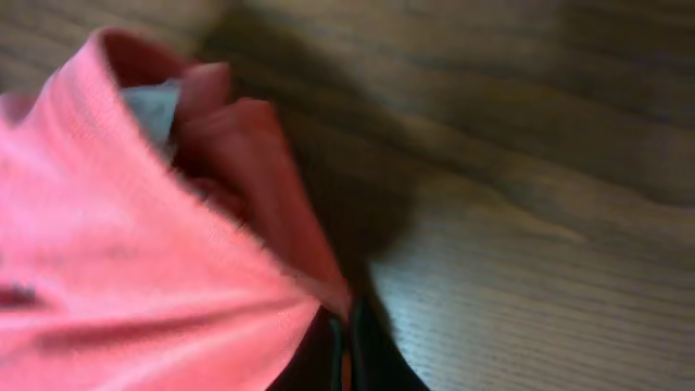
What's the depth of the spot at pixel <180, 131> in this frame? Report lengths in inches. Approximately 5.3 in.
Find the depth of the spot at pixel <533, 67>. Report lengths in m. About 0.127 m.
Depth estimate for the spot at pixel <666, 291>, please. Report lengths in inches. Around 5.0 in.
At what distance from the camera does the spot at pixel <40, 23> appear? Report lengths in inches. It's roughly 6.4 in from the lens.
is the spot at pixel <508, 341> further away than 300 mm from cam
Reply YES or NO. NO.
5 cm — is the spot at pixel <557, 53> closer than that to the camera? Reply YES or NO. NO.
